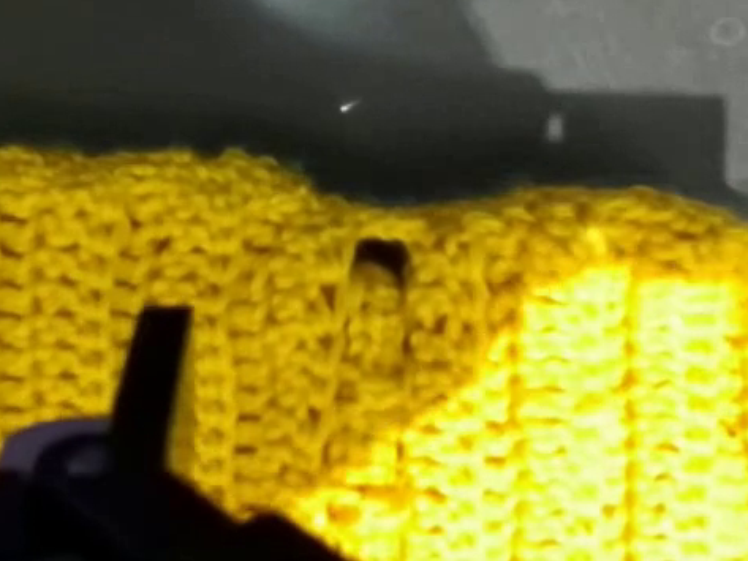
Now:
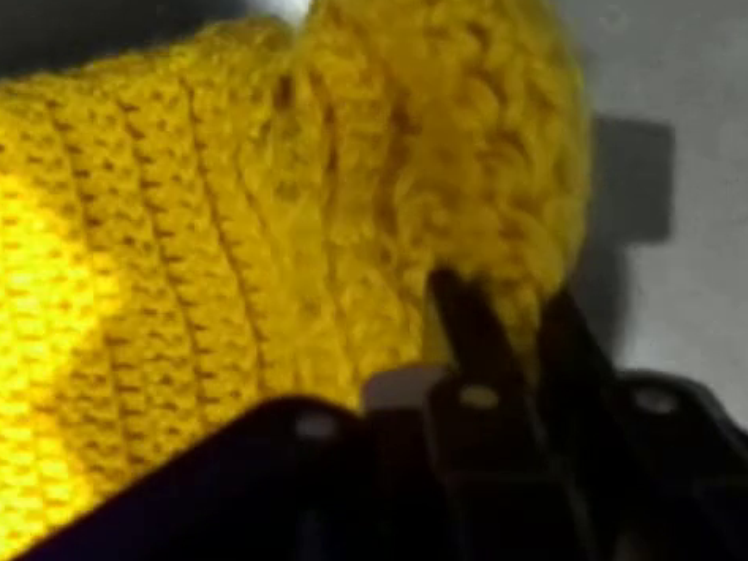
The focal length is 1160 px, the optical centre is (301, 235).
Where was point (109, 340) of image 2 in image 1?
out of view
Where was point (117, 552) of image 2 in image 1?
on the gripper
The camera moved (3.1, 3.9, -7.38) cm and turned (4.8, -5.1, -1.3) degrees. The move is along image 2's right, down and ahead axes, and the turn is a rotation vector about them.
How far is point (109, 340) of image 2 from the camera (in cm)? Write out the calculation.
Same point in image 1: out of view, so can't triangulate
Depth by eye ≈ 22.7 cm
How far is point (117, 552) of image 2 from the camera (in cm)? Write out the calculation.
Same point in image 1: it moves with the camera, so can't triangulate
Depth by eye ≈ 9.9 cm
